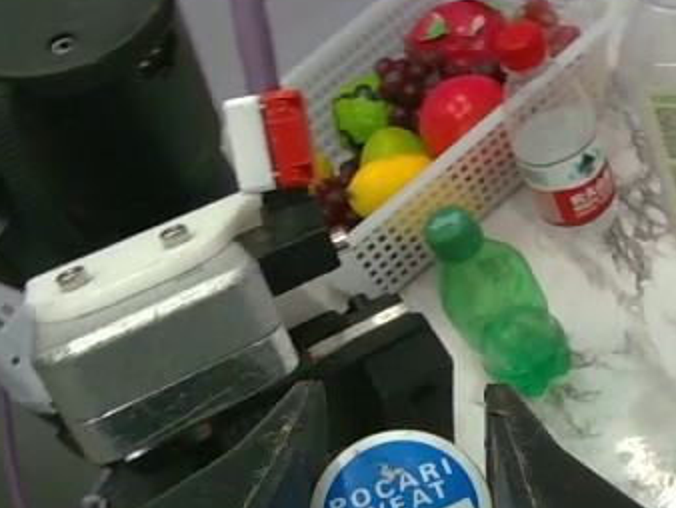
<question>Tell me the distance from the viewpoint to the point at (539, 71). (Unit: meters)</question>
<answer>0.510 m.</answer>
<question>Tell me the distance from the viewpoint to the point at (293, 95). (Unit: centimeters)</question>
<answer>15.0 cm.</answer>
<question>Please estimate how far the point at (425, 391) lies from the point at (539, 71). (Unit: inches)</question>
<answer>14.3 in.</answer>
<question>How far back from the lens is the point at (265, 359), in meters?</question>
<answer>0.148 m.</answer>
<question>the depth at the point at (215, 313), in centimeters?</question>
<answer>14.1 cm.</answer>
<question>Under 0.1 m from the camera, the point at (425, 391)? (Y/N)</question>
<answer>N.</answer>
